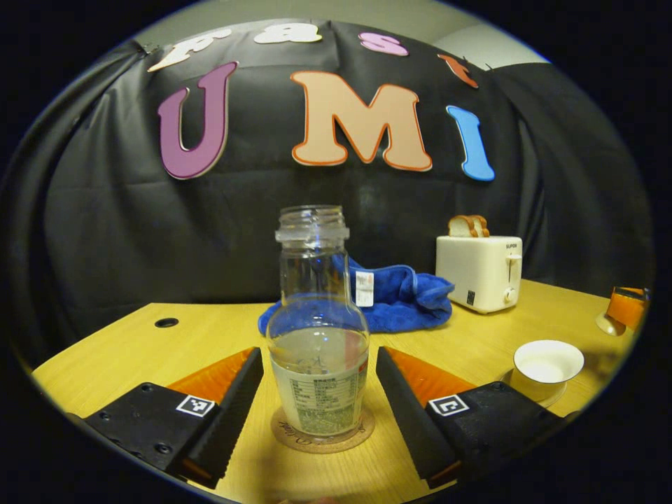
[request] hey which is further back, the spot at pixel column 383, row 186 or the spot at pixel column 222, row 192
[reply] the spot at pixel column 383, row 186
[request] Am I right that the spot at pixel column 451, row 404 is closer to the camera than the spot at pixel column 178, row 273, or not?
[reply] yes
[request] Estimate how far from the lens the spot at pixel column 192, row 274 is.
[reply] around 44.0 centimeters
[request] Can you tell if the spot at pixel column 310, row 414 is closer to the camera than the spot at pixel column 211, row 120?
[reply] yes
